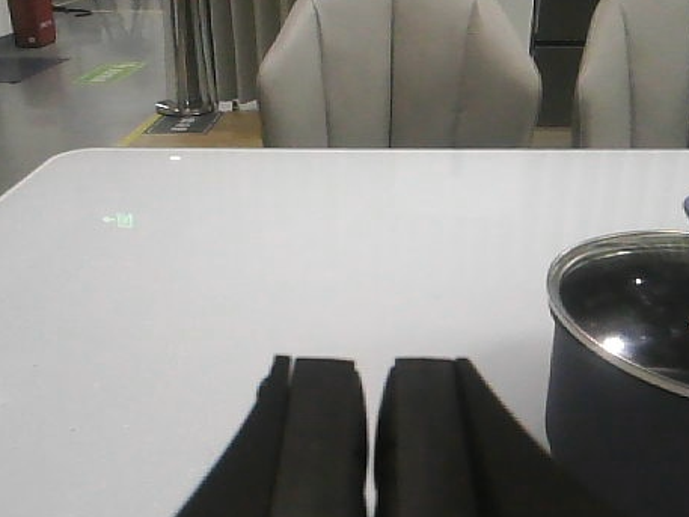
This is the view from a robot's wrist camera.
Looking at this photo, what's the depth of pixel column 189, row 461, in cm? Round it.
About 39 centimeters from the camera.
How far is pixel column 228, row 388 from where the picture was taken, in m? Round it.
0.44 meters, roughly.
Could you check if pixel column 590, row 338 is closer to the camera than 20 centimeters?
no
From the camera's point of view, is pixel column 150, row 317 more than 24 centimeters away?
yes
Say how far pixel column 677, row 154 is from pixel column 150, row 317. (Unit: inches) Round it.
Roughly 25 inches in a straight line.
